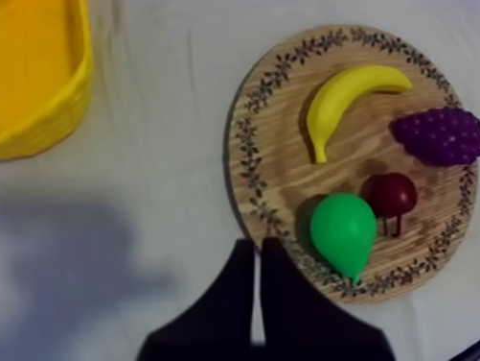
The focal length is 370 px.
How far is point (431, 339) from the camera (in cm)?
40.4
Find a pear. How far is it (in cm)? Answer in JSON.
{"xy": [344, 234], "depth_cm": 34.3}
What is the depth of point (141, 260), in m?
0.359
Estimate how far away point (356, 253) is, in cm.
34.8
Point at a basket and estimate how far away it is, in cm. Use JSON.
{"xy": [6, 76], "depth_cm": 34.1}
